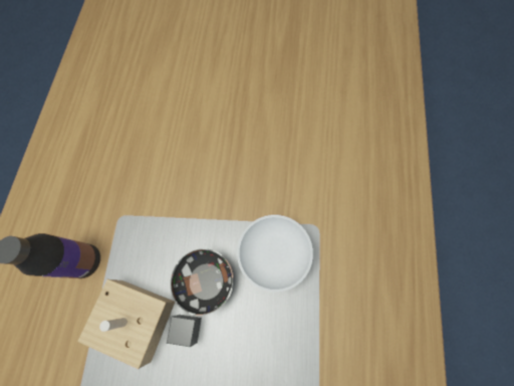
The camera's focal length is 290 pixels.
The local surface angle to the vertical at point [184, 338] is 90 degrees.
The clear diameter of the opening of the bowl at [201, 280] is 82 millimetres.
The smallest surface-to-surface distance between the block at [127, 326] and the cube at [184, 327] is 12 millimetres.
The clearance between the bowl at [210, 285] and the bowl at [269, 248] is 11 millimetres.
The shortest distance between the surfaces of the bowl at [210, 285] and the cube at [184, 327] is 5 millimetres.
